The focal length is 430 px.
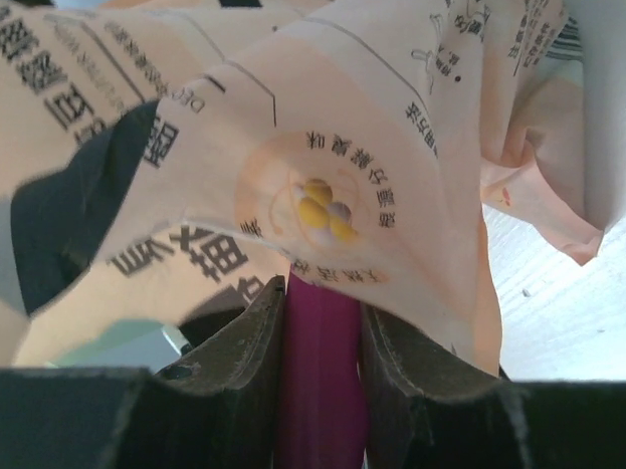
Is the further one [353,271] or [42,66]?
[42,66]

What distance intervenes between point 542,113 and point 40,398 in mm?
199

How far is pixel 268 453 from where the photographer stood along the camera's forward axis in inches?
3.55

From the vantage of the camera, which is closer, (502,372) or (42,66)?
(42,66)

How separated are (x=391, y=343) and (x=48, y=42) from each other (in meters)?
0.145

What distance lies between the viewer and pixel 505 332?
0.282 meters

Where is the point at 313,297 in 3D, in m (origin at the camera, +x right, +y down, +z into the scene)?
(0.000, 0.016, 0.113)

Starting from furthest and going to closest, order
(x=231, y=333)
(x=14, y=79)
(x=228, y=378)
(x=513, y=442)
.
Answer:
(x=14, y=79) > (x=231, y=333) > (x=228, y=378) > (x=513, y=442)

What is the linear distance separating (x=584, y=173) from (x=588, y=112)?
0.027 m

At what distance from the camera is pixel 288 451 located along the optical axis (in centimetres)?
9.4

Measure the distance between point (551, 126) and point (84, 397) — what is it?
19.9 centimetres

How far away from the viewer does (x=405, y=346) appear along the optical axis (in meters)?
0.087

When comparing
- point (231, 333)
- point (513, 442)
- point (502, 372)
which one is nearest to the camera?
point (513, 442)

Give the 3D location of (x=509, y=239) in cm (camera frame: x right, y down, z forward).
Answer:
(11.5, 0.3, 24.8)

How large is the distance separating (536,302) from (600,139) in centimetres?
10.7

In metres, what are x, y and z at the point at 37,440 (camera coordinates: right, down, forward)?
(-0.019, 0.015, 0.031)

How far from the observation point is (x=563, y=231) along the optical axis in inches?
7.65

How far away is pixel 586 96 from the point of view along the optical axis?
0.175 m

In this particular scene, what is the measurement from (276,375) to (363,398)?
0.070ft

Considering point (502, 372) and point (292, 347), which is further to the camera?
point (502, 372)

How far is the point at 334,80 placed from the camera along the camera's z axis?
104 mm

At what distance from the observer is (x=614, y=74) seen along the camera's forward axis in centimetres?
16.2

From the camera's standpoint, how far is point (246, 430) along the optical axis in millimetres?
64
